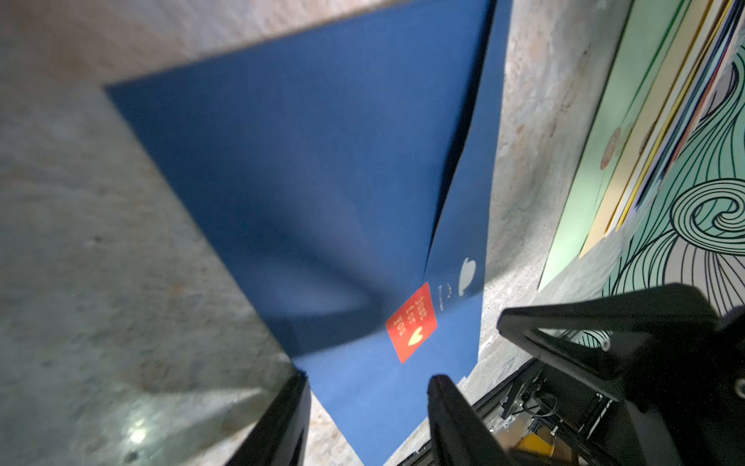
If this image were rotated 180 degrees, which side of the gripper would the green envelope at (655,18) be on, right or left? left
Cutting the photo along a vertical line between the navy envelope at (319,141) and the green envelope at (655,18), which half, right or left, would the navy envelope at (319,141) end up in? left
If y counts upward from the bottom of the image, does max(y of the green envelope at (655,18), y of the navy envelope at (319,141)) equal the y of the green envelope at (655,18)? yes
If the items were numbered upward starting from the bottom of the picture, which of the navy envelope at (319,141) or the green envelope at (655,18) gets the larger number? the green envelope
